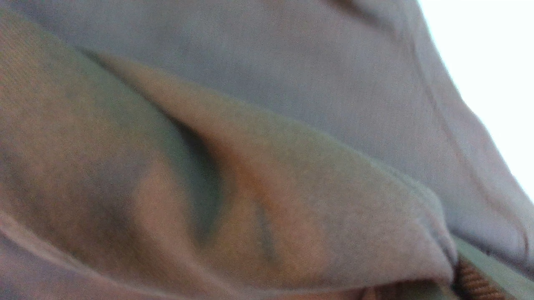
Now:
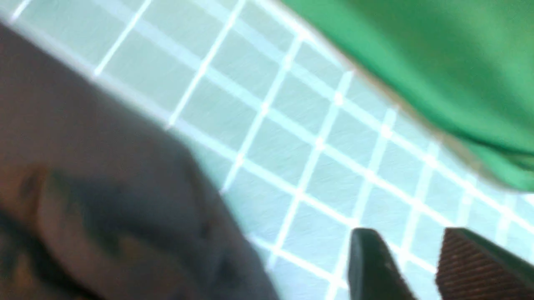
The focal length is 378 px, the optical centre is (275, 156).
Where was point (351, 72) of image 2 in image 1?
out of view
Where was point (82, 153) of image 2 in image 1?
out of view
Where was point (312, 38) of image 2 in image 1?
out of view
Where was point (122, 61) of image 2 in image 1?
out of view
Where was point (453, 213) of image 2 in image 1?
out of view
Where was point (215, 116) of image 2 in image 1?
out of view
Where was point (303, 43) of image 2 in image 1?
out of view
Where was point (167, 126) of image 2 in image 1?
out of view
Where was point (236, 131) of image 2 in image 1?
out of view
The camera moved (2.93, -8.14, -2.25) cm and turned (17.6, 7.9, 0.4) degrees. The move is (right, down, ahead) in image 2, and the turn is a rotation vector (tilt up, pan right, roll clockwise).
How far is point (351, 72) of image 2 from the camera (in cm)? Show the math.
Match in image 1: out of view, so can't triangulate
Estimated depth ≈ 26.7 cm
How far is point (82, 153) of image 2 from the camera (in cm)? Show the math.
Match in image 1: out of view, so can't triangulate
Estimated depth ≈ 19.7 cm
